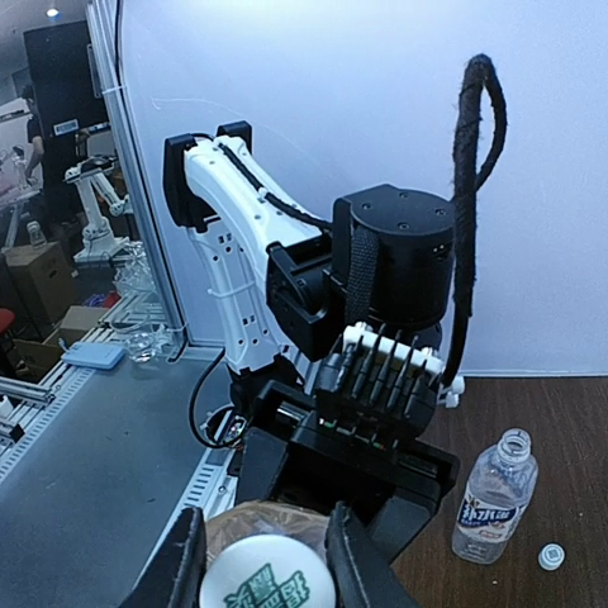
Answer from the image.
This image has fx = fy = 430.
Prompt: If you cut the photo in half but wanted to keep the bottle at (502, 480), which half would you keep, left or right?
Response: right

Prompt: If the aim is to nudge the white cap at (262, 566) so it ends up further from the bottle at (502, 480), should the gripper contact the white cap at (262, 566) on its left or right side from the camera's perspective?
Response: right

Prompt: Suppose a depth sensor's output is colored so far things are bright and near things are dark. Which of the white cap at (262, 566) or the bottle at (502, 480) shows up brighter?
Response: the bottle

